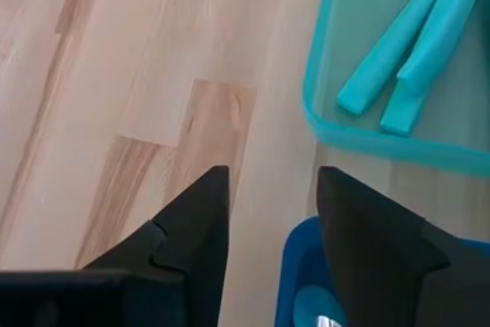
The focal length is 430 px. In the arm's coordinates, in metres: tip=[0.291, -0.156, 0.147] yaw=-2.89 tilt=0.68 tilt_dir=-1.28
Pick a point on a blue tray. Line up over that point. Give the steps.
Blue tray: at (294, 265)
Going straight down, the gripper lands at: (263, 226)
Offset right in the image ~ 0.018 m
Offset up in the image ~ -0.022 m
Image right, in the arm's axes = (cos(yaw), sin(yaw)) = (cos(-2.89), sin(-2.89)) = (-0.969, -0.249)
Image up, in the arm's axes = (-sin(yaw), cos(yaw)) = (0.249, -0.969)
Move = offset right * image right + offset up * image up = 0.018 * (-0.969, -0.249) + (-0.022) * (0.249, -0.969) = (-0.023, 0.017) m
New position = tip + move = (0.291, -0.156) + (-0.023, 0.017) = (0.268, -0.139) m
Distance to move = sqrt((-0.023)**2 + 0.017**2) = 0.029 m
Lined up already (within 0.02 m)? 0.029 >= 0.02, so no
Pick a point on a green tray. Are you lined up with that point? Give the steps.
Green tray: at (323, 66)
Going straight down, the gripper lands at: (263, 226)
Offset right in the image ~ 0.043 m
Offset up in the image ~ 0.102 m
Image right, in the arm's axes = (cos(yaw), sin(yaw)) = (cos(-2.89), sin(-2.89)) = (-0.969, -0.249)
Image up, in the arm's axes = (-sin(yaw), cos(yaw)) = (0.249, -0.969)
Move = offset right * image right + offset up * image up = 0.043 * (-0.969, -0.249) + 0.102 * (0.249, -0.969) = (-0.016, -0.110) m
New position = tip + move = (0.291, -0.156) + (-0.016, -0.110) = (0.275, -0.266) m
Distance to move = sqrt((-0.016)**2 + (-0.110)**2) = 0.111 m
Lined up (within 0.02 m)? 0.111 >= 0.02, so no
